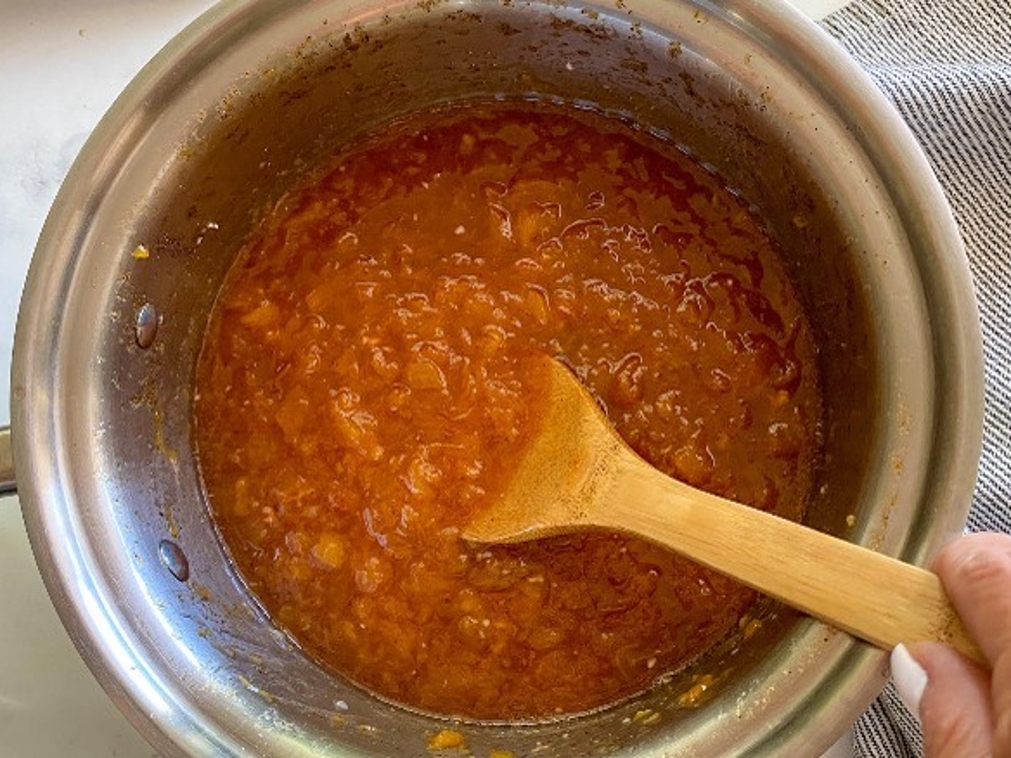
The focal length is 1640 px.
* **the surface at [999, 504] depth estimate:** 47.9 cm.
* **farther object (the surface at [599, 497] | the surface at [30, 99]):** The surface at [30, 99].
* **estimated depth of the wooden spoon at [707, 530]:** 40.1 cm.
